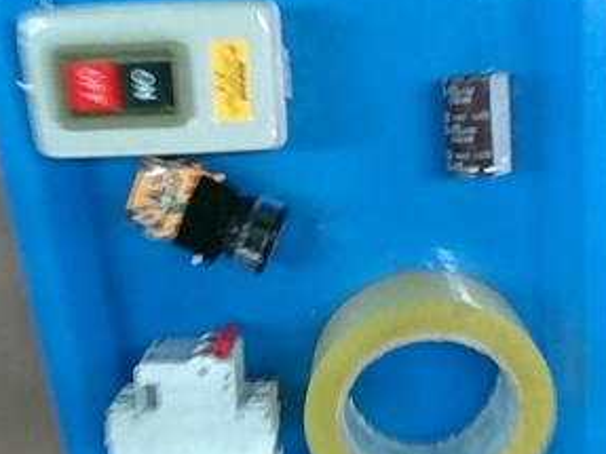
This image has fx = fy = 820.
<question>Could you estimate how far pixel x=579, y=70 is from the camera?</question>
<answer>Around 34.9 cm.</answer>
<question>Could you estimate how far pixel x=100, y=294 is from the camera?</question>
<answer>Around 39.9 cm.</answer>
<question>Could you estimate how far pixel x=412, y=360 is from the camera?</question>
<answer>Around 40.8 cm.</answer>
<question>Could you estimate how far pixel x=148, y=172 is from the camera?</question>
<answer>Around 36.4 cm.</answer>
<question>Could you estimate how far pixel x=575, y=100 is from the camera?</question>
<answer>Around 35.5 cm.</answer>
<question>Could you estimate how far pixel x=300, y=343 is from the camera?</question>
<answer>Around 41.0 cm.</answer>
